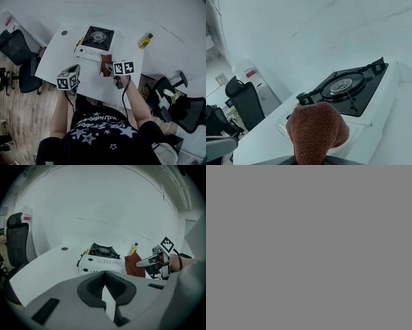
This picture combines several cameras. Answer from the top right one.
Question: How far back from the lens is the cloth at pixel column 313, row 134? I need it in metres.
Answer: Around 0.088 m.

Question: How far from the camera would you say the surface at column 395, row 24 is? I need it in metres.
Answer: 0.245 m from the camera.

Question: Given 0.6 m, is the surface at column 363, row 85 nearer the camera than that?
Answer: yes

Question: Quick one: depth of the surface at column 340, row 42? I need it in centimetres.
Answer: Close to 41.0 cm.

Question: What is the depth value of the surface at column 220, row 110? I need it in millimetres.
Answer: I'd say 1540 mm.

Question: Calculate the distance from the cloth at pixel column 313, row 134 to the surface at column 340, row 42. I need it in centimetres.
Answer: That's roughly 39.4 cm.

